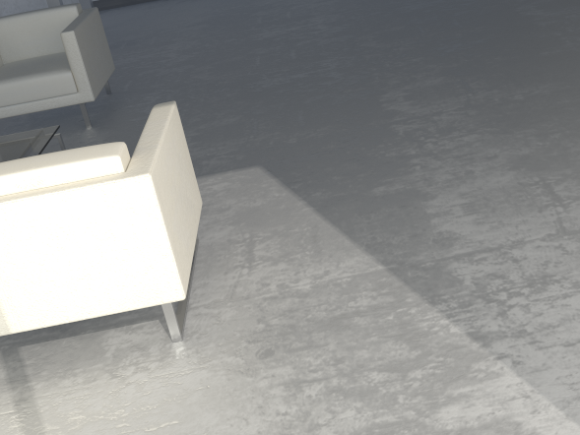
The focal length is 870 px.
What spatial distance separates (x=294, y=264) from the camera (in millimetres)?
3237

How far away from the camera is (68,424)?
2603 millimetres

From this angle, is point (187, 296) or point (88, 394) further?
point (187, 296)

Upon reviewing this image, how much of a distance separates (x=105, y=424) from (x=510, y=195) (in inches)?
69.4

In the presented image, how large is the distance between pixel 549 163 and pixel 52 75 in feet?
10.3

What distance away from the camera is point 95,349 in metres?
2.97

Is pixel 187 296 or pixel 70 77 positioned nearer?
pixel 187 296

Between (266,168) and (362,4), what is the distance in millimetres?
3701

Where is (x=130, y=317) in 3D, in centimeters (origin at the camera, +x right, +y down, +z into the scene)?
(-55, 35, 313)

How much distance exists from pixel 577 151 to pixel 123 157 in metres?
1.98

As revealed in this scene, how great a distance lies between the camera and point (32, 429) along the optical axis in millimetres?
2620

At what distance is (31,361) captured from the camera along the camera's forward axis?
2.99 m

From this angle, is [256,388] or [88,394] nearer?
[256,388]

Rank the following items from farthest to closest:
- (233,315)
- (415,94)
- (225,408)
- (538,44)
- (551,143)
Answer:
(538,44) > (415,94) > (551,143) > (233,315) > (225,408)

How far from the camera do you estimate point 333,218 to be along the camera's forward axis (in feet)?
11.6

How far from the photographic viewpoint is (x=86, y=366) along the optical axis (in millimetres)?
2881

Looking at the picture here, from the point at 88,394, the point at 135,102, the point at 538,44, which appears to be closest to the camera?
the point at 88,394

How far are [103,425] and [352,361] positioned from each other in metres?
0.73

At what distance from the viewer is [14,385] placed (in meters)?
2.87

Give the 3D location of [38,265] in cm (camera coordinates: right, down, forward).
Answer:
(-76, 15, 276)

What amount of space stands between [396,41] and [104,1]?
483cm

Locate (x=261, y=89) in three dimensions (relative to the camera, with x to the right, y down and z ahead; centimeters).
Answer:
(-18, -82, 557)

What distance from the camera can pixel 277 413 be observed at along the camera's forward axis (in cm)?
243
